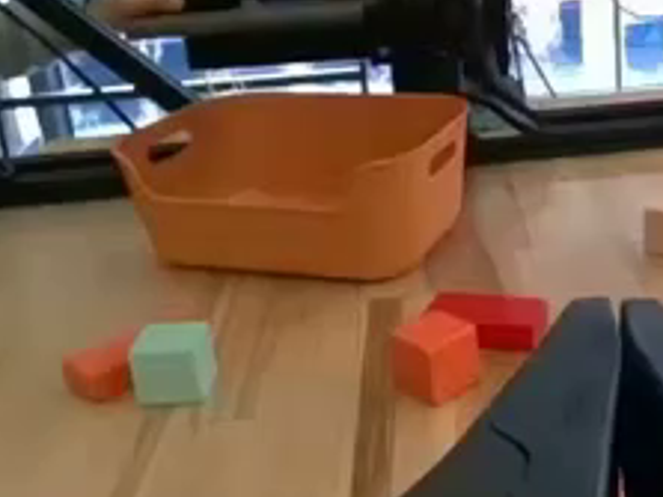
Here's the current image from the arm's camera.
Estimate the distance between the camera and pixel x=316, y=191. Tell me briefly.
Maybe 72.5 centimeters.
Between pixel x=1, y=275 and pixel x=236, y=343, which is nearer the lens? Answer in a sentence.
That's pixel x=236, y=343.
Distance of pixel x=512, y=141 relative to pixel x=1, y=275? Answer in a sentence.
I'd say 36.9 centimeters.
How far off is pixel x=248, y=245 from whoever took this picture? Tell me briefly.
60.3 centimeters or so.
Can you tell if pixel x=465, y=194 is closer to the camera than pixel x=364, y=180? Write 1 for yes and 0 for no.
0
is pixel x=512, y=141 closer than 40 centimeters to the camera
Write 1 for yes and 0 for no.
0
